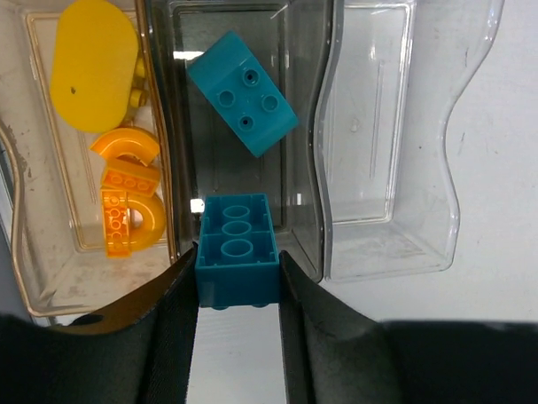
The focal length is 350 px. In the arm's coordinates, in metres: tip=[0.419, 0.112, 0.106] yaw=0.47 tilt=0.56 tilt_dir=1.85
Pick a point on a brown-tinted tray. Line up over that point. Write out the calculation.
Brown-tinted tray: at (23, 222)
Spot straight below the gripper: (239, 256)
Gap right in the image ≈ -0.109 m
Gap up in the image ≈ 0.002 m
Image right, in the arm's axes = (cos(yaw), sin(yaw)) = (cos(0.47), sin(0.47)) = (0.892, 0.453)
Image up, in the arm's axes = (-sin(yaw), cos(yaw)) = (-0.453, 0.892)
Move = gap right × image right + gap up × image up = -0.109 × (0.892, 0.453) + 0.002 × (-0.453, 0.892) = (-0.098, -0.048) m
New position = tip + move = (0.419, 0.112) + (-0.098, -0.048) = (0.321, 0.064) m
Length of the move = √((-0.098)² + (-0.048)²) = 0.109 m
Lined up to begin with (within 0.02 m)? 0.109 ≥ 0.02, so no
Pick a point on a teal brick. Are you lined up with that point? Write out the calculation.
Teal brick: at (237, 253)
Spot straight below the gripper: (239, 256)
Gap right in the image ≈ -0.001 m
Gap up in the image ≈ 0.005 m
Image right, in the arm's axes = (cos(yaw), sin(yaw)) = (cos(0.47), sin(0.47)) = (0.892, 0.453)
Image up, in the arm's axes = (-sin(yaw), cos(yaw)) = (-0.453, 0.892)
Move = gap right × image right + gap up × image up = -0.001 × (0.892, 0.453) + 0.005 × (-0.453, 0.892) = (-0.003, 0.004) m
New position = tip + move = (0.419, 0.112) + (-0.003, 0.004) = (0.416, 0.116) m
Length of the move = √((-0.003)² + 0.004²) = 0.005 m
Lined up (within 0.02 m)? 0.005 < 0.02, so yes
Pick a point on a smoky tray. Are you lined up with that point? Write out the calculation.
Smoky tray: at (173, 134)
Spot straight below the gripper: (239, 256)
Gap right in the image ≈ -0.031 m
Gap up in the image ≈ 0.046 m
Image right, in the arm's axes = (cos(yaw), sin(yaw)) = (cos(0.47), sin(0.47)) = (0.892, 0.453)
Image up, in the arm's axes = (-sin(yaw), cos(yaw)) = (-0.453, 0.892)
Move = gap right × image right + gap up × image up = -0.031 × (0.892, 0.453) + 0.046 × (-0.453, 0.892) = (-0.048, 0.027) m
New position = tip + move = (0.419, 0.112) + (-0.048, 0.027) = (0.371, 0.139) m
Length of the move = √((-0.048)² + 0.027²) = 0.055 m
Lined up (within 0.02 m)? 0.055 ≥ 0.02, so no
